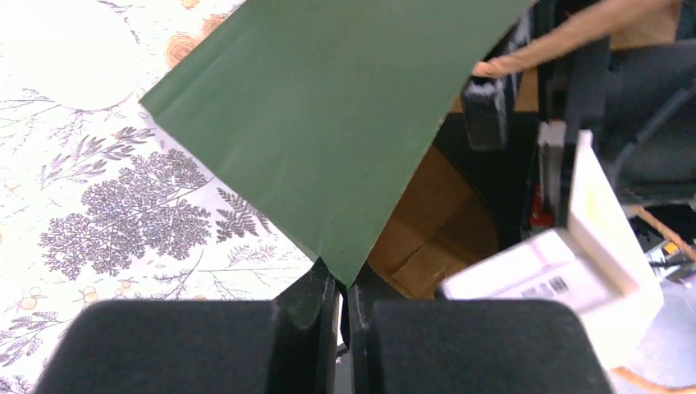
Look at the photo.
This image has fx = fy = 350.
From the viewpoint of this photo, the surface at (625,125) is 115 mm away.
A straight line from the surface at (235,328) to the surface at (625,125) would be 136 mm long.
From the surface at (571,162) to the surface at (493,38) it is 45 mm.
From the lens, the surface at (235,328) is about 33 mm away.
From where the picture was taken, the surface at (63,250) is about 316 mm away.
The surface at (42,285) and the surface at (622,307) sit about 411 mm from each other.
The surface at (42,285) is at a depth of 311 mm.
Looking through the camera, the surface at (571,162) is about 107 mm away.
